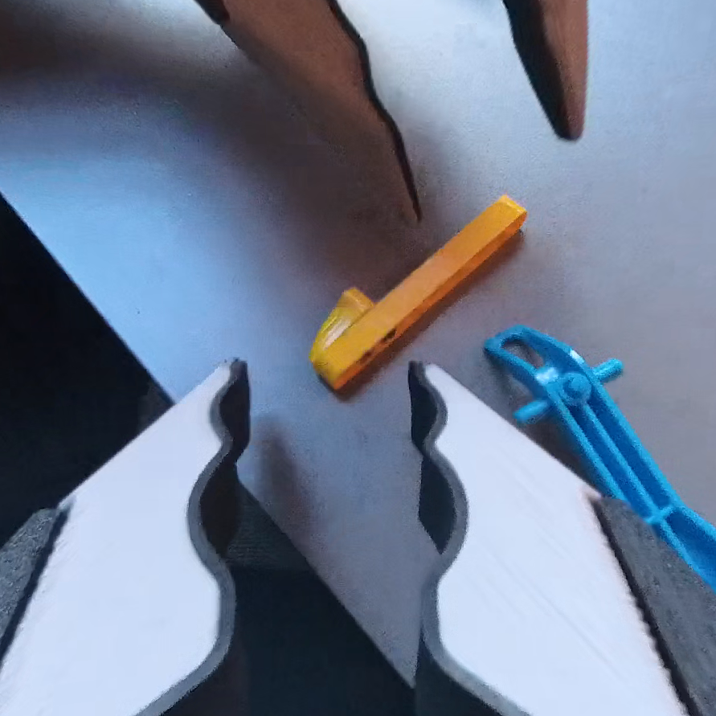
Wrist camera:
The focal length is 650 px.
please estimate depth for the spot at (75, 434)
around 29.6 cm
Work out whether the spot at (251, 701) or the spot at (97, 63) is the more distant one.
the spot at (97, 63)
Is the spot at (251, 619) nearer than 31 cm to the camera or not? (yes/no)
yes
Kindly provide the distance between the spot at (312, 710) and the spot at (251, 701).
around 1.5 cm
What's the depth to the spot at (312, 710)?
around 13.6 cm
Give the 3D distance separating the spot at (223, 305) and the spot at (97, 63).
around 10.2 cm
